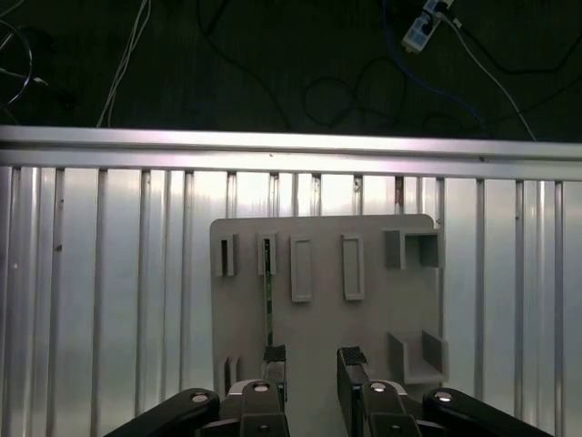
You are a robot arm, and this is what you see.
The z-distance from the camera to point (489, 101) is 1218 mm.
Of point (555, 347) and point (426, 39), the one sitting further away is point (426, 39).
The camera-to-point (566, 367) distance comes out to 343 mm.
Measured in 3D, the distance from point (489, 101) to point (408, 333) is 1175 mm.
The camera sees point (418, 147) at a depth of 344 mm.
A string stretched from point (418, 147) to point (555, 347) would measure 234 mm.
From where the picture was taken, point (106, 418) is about 327 mm away.
